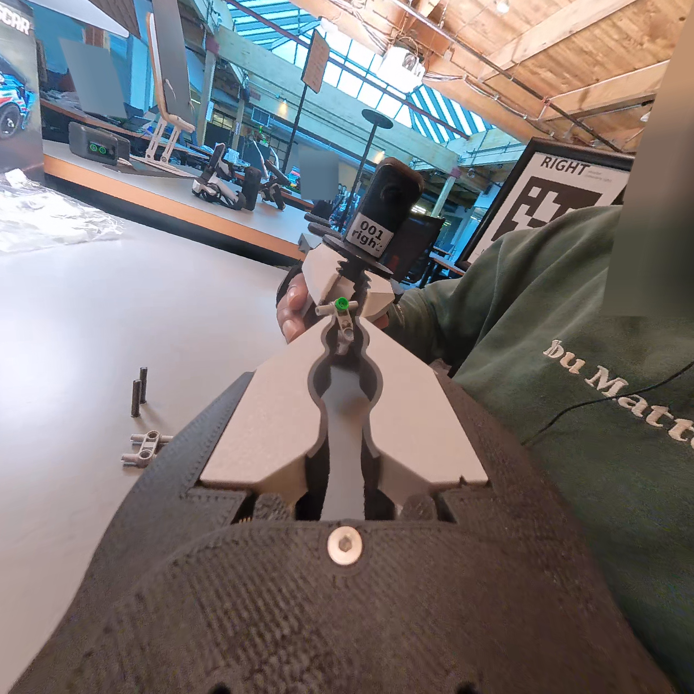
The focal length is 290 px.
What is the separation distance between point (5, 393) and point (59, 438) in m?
0.055

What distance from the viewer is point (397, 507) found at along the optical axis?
0.076 meters

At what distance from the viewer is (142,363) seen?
26.1 centimetres

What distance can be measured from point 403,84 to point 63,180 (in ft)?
17.039

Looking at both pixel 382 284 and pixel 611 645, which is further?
pixel 382 284

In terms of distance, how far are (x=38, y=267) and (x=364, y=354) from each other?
431mm

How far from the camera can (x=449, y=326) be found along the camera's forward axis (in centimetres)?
42.7

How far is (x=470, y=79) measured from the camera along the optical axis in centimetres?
420.7

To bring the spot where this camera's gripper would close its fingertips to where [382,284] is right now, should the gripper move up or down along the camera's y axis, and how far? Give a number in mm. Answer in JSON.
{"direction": "up", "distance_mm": 32}

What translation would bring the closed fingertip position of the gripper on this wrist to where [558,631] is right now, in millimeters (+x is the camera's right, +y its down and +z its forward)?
(30, 55, -111)

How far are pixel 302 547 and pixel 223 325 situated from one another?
35.7cm

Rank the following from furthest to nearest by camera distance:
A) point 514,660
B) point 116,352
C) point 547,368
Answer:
point 116,352, point 547,368, point 514,660

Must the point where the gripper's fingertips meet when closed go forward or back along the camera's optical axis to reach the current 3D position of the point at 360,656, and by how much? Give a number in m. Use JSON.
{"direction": "back", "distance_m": 0.114}

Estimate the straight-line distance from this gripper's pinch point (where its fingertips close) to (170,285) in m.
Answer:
0.364

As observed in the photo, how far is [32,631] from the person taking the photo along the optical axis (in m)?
0.114

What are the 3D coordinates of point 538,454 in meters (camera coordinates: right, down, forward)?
(0.140, 0.078, 0.213)

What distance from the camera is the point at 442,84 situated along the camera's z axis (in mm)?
4336

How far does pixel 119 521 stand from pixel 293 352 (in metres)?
0.064

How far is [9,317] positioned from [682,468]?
0.489 m

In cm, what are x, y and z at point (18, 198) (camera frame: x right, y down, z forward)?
(-45.1, -20.3, 39.9)

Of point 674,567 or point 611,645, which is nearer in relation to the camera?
point 611,645

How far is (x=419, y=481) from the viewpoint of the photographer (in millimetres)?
65

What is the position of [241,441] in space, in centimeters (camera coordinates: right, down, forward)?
(-2.6, 2.4, 7.3)

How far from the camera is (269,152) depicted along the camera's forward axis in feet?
15.473

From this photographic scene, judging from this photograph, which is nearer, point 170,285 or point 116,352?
point 116,352

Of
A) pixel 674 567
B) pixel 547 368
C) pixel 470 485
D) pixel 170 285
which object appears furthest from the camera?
pixel 170 285

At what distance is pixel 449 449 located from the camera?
2.82 inches
